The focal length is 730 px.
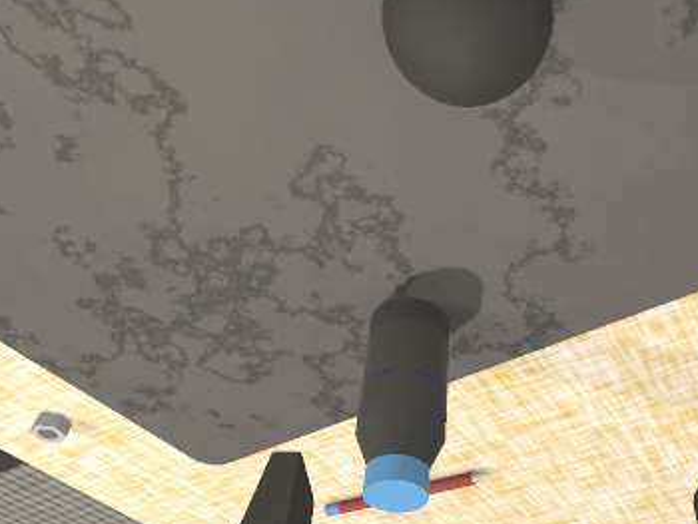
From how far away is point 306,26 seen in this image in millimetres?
288

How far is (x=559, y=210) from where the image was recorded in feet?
1.079

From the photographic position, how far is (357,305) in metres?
0.390

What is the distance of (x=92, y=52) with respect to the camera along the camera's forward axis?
30.9 centimetres

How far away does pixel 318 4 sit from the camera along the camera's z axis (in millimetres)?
282

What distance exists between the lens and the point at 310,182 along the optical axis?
0.338m

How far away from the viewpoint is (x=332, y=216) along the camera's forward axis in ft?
1.147

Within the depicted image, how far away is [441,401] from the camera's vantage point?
1.127 ft
